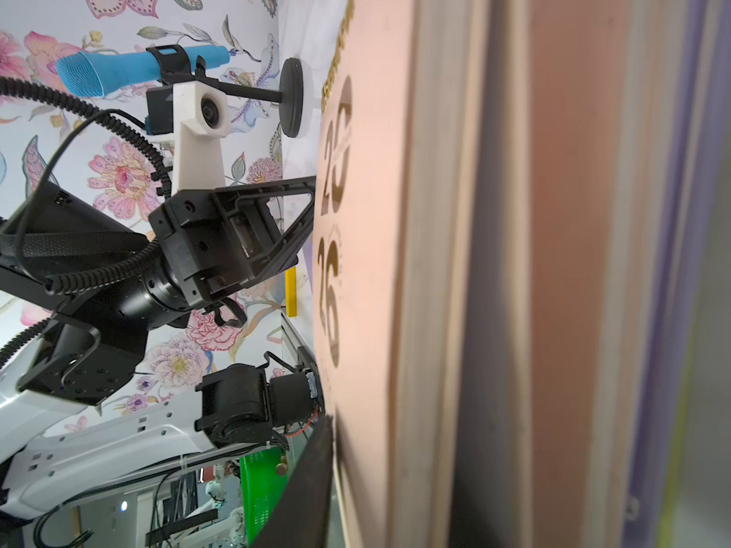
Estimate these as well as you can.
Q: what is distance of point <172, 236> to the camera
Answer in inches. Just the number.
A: 7.1
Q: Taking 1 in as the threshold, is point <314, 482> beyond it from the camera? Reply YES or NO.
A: YES
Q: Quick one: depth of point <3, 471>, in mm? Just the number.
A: 306
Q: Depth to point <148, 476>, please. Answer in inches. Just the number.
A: 14.3
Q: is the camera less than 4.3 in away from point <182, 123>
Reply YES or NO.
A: NO
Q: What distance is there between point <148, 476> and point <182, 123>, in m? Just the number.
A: 0.377
